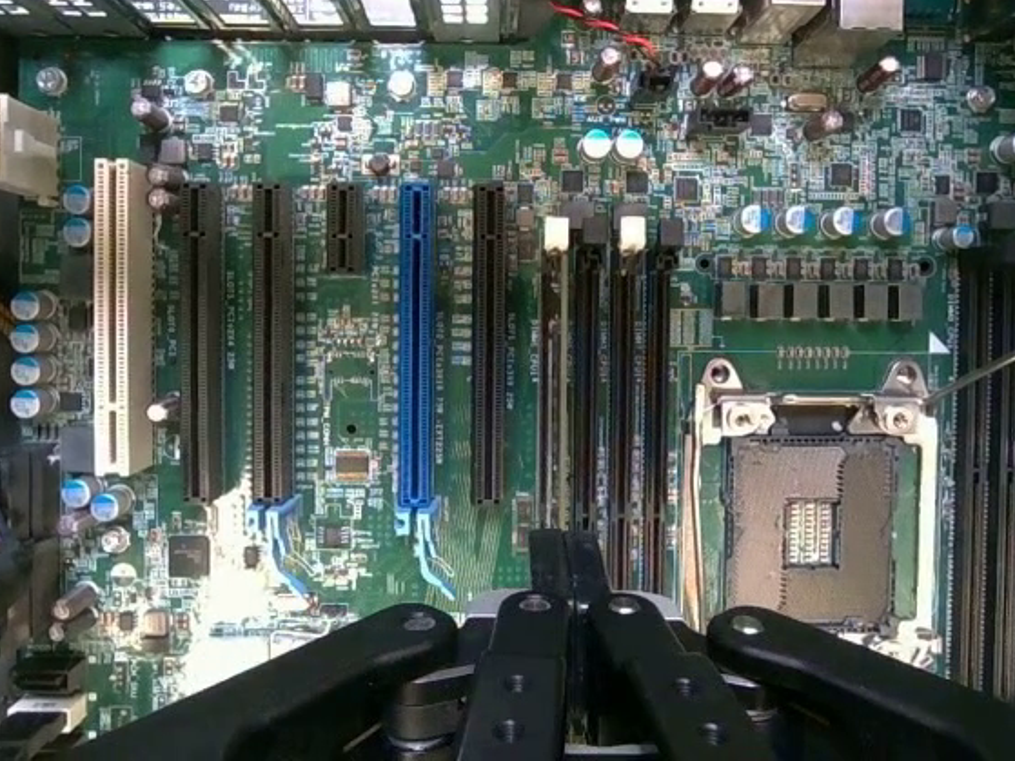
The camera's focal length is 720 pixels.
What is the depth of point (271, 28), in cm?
19.8
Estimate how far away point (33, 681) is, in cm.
19.9
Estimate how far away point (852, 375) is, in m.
0.210
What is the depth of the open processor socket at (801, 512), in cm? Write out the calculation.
Actual size ≈ 6.4 cm
Edges: (725, 512), (937, 512)
Size in pixels = 937 - 725 = 212 px
Distance from the camera = focal length × actual size / size in pixels = 720 × 6.4 / 212 = 21.7 cm
